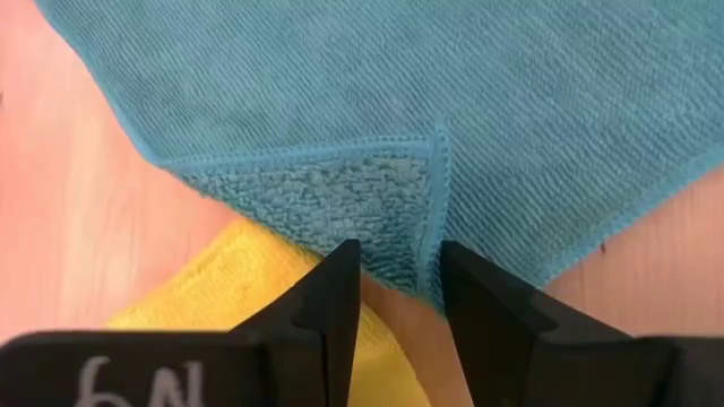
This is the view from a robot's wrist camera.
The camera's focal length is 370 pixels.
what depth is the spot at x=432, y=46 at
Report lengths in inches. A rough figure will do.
In this image, the depth of the spot at x=432, y=46 is roughly 5 inches.
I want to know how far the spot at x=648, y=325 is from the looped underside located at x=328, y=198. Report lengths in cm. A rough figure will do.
In the real scene, the spot at x=648, y=325 and the looped underside located at x=328, y=198 are separated by 10 centimetres, point to point.
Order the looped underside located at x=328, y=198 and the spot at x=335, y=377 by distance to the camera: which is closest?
Of the looped underside located at x=328, y=198 and the spot at x=335, y=377, the one in front from the camera's view is the spot at x=335, y=377.
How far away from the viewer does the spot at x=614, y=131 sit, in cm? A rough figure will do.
Measured from the camera, the spot at x=614, y=131 is 10 centimetres away.
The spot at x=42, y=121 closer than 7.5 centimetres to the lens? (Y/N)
N
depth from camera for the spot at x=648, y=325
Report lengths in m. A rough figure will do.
The spot at x=648, y=325 has a depth from the camera of 0.10 metres.
